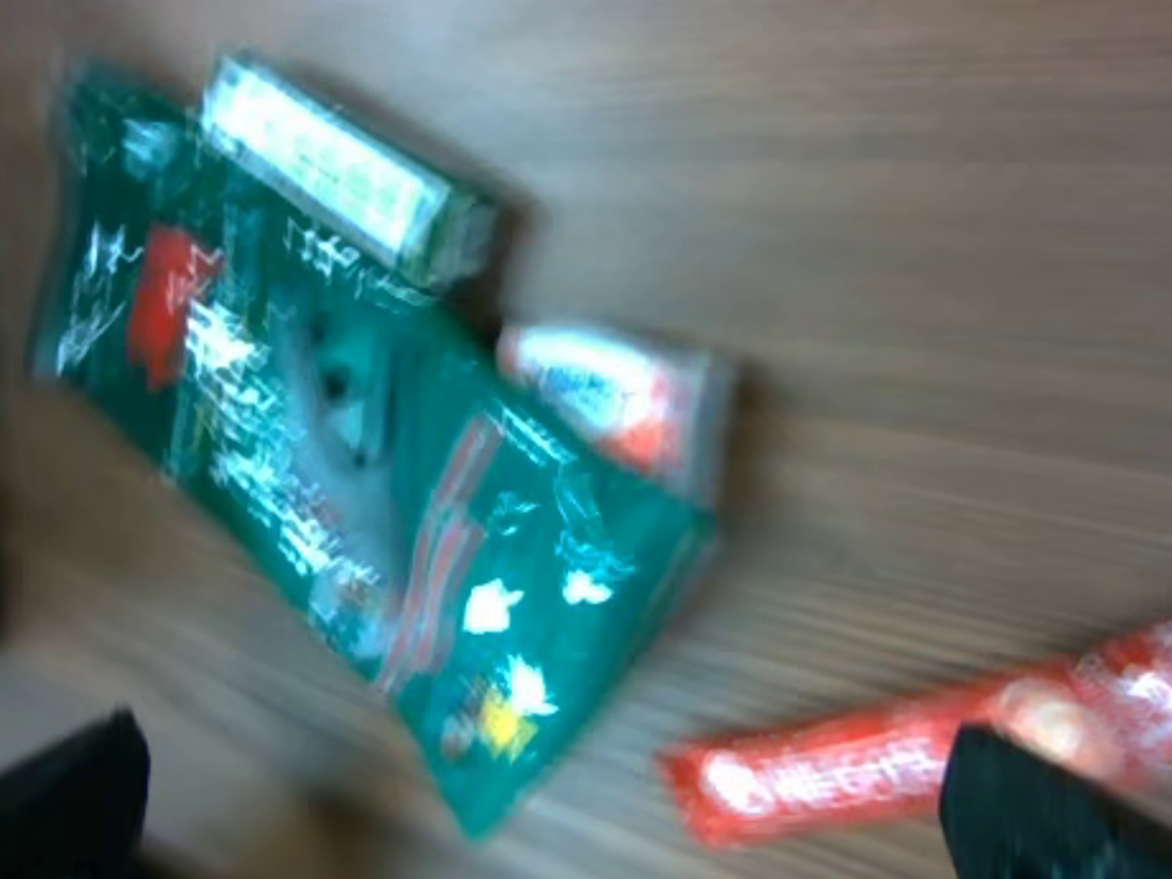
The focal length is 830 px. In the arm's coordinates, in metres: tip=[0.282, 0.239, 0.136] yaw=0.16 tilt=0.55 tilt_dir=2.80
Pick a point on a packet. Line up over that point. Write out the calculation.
Packet: at (482, 559)
Going straight down, the gripper lands at: (809, 504)
Offset right in the image ≈ -0.080 m
Offset up in the image ≈ -0.018 m
Image right, in the arm's axes = (cos(yaw), sin(yaw)) = (cos(0.16), sin(0.16)) = (0.987, 0.159)
Image up, in the arm's axes = (-sin(yaw), cos(yaw)) = (-0.159, 0.987)
Move = offset right * image right + offset up * image up = -0.080 * (0.987, 0.159) + (-0.018) * (-0.159, 0.987) = (-0.076, -0.030) m
Target = tip + move = (0.282, 0.239) + (-0.076, -0.030) = (0.206, 0.209) m
Distance to move = sqrt((-0.076)^2 + (-0.030)^2) = 0.082 m
Lined up before the move (within 0.02 m)? 0.082 >= 0.02, so no
